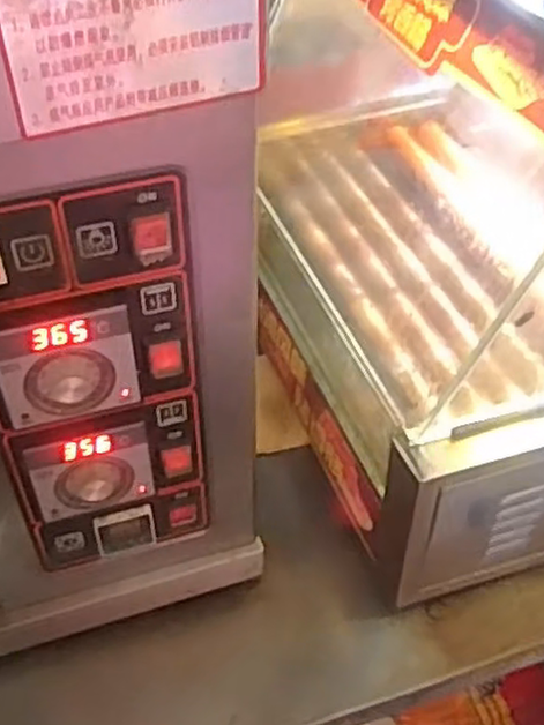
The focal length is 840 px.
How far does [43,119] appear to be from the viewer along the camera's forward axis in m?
0.419

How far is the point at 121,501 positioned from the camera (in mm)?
656

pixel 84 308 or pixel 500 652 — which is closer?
pixel 84 308

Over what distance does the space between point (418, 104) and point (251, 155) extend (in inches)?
25.37

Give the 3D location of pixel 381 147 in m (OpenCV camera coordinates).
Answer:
(0.130, -0.258, 1.041)

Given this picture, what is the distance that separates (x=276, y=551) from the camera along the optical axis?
0.907 m

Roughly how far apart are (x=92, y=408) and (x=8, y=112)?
0.225 m

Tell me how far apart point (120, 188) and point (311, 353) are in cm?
41.6

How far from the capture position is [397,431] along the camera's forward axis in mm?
693

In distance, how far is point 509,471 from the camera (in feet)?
2.273

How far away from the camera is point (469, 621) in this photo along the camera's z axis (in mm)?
803

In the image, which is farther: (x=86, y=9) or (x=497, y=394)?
(x=497, y=394)

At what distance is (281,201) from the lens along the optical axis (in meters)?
0.969

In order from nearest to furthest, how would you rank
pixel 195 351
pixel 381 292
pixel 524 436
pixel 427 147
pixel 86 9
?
1. pixel 86 9
2. pixel 195 351
3. pixel 524 436
4. pixel 381 292
5. pixel 427 147

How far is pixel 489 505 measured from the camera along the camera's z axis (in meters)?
0.711

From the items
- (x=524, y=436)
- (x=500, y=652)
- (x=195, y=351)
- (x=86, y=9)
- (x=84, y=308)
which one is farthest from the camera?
(x=500, y=652)

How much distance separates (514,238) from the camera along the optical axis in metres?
0.831

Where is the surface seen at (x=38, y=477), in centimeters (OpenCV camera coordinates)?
(-17.5, 8.6, 61.0)

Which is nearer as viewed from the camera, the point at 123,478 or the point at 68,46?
the point at 68,46

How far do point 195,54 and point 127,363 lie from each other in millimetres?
211

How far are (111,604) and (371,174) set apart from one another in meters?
0.571

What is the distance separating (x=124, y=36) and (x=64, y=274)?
0.492 ft

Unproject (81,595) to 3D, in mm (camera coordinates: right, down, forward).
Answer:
(-172, 210, 734)
